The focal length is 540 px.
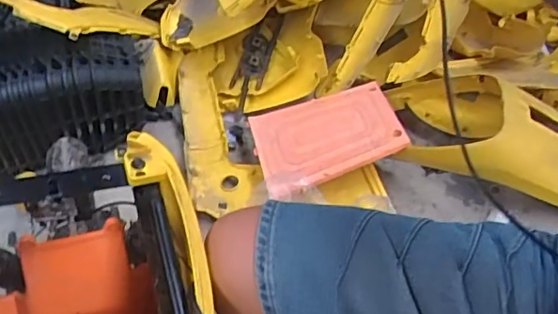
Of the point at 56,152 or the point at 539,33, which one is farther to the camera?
the point at 539,33

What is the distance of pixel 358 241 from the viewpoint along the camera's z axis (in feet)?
1.74

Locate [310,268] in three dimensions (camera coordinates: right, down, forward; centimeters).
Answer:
(3.0, 10.6, 51.4)

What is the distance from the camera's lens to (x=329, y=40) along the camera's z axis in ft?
5.55

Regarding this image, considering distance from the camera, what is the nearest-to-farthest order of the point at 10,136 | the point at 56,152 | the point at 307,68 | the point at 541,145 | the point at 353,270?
1. the point at 353,270
2. the point at 56,152
3. the point at 541,145
4. the point at 10,136
5. the point at 307,68

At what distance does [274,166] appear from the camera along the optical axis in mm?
1196

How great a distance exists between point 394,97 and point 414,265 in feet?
2.89

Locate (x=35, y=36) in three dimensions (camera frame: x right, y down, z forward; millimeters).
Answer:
(-586, -290, 1301)

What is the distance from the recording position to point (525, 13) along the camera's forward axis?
5.106 ft

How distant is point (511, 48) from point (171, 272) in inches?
50.11

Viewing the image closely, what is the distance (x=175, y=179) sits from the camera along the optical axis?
1.932 ft

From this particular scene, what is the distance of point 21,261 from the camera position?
66.4 cm

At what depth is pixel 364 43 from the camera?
1423mm

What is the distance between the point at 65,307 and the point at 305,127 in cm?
70.7

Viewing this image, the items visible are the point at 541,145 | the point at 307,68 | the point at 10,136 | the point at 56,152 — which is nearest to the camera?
the point at 56,152

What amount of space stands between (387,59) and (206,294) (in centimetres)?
111.8

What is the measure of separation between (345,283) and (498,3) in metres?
1.28

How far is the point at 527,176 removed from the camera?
1.13m

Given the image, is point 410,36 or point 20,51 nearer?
point 20,51

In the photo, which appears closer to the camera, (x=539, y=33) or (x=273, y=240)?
(x=273, y=240)

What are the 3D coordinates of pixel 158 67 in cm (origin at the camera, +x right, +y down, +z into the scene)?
(-32.7, -24.3, 146.8)

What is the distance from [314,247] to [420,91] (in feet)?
2.90

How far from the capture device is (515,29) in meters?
1.51
